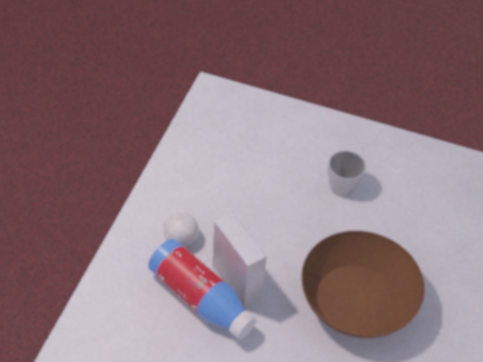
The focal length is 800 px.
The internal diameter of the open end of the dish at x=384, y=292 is 0.136 meters.
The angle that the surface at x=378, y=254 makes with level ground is 58 deg.
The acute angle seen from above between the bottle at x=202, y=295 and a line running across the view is 44 deg.
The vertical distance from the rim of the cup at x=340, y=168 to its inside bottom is 0.044 meters.
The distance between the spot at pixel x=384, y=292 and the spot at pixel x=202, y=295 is 0.219 meters.
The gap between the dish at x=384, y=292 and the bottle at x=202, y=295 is 0.059 meters.
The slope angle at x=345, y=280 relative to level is 0 deg.
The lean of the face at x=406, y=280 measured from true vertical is 31 deg.
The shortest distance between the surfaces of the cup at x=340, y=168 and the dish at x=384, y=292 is 0.074 meters.
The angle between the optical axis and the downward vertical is 39 deg.
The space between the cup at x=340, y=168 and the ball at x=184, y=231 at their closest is 0.177 meters.
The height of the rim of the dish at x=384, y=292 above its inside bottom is 0.041 meters.
